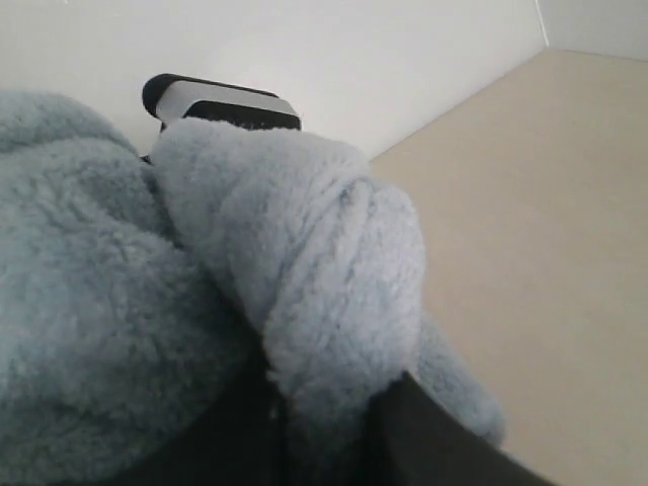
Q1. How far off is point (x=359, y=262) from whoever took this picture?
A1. 8.8 cm.

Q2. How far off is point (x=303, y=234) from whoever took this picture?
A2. 9.0 cm.

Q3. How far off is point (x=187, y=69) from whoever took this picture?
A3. 60.4 cm.

